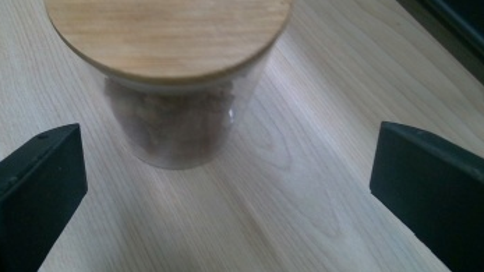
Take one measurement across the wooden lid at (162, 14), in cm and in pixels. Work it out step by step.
Actual size ~ 6.0 cm
Edge pixels: (49, 14), (288, 14)
Size in pixels = 288 - 49 = 239 px
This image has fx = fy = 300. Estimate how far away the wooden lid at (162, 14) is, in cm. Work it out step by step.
Depth = focal length * actual size / size in pixels = 300 * 6.0 / 239 = 7.5 cm
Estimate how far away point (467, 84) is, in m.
0.176
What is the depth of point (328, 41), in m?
0.183
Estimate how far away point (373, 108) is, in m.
0.166
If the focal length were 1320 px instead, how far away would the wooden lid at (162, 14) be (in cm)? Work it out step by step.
Depth = focal length * actual size / size in pixels = 1320 * 6.0 / 239 = 33.1 cm
